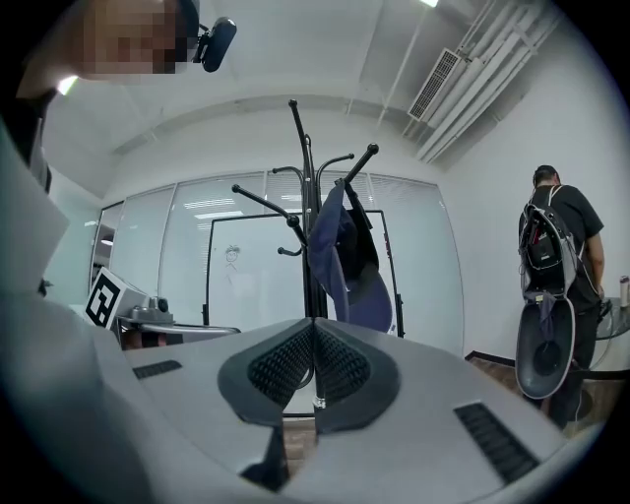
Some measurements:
What's the depth to pixel <387, 120>? 5.7 feet.
What's the camera's distance to the stand at <310, 218>? 1.1 feet.
If I'm looking through this camera, how far away is pixel <279, 118>? 5.3 feet.
how far away is pixel <334, 144> from the camera in this shot 5.1 feet.
Measure the stand at <310, 218> to pixel <294, 374>, straight line. 1.0 feet.
